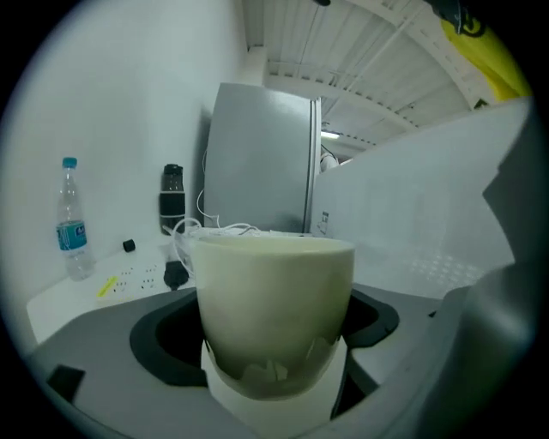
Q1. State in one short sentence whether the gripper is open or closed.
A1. The gripper looks partly open, with its jaws around the pale cup.

Q2. camera to the grey cabinet near (262,158) distance pls
In centimeters, please. A rough figure will do. Format: JSON
A2. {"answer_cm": 56}

Q3. Could you tell me how far apart the grey cabinet near (262,158) and pixel (248,158) really are? In centimeters, please. A rough figure will do. Format: JSON
A3. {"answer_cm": 7}

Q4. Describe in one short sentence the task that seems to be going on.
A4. The gripper seems to be picking up or moving a pale cup.

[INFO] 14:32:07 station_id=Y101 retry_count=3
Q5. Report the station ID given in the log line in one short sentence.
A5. The station ID is Y101.

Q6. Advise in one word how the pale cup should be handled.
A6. Gently

